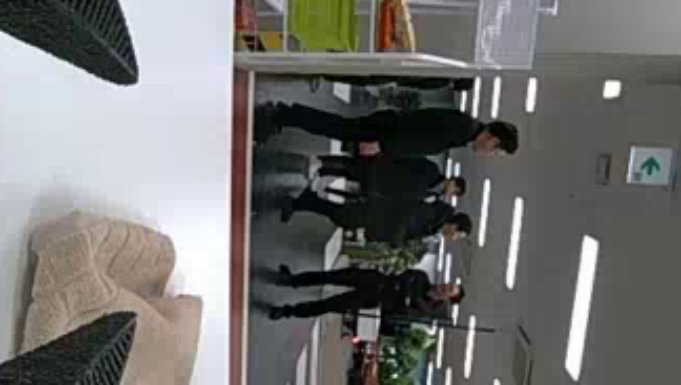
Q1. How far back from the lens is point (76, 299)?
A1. The camera is 28.5 cm from point (76, 299).

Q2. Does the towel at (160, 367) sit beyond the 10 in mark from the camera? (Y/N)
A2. Y

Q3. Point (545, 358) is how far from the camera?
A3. 473.2 cm.

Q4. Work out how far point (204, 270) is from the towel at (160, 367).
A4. 17.7 cm or so.

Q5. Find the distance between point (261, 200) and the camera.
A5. Depth: 353.4 cm.

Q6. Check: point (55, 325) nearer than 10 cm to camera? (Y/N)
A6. N

